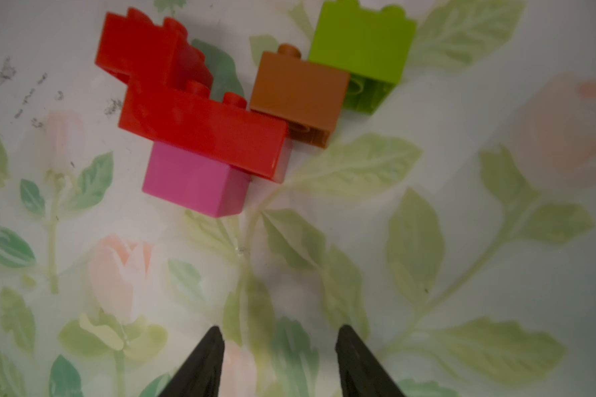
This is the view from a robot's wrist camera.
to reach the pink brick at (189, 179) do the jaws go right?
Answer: no
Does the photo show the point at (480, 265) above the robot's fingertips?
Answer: yes
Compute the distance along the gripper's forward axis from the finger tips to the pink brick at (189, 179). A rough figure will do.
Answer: around 0.02 metres
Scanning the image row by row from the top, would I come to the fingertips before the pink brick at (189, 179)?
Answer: no
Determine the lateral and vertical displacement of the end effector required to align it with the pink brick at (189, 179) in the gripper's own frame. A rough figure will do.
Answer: 0.04 metres left; 0.06 metres up
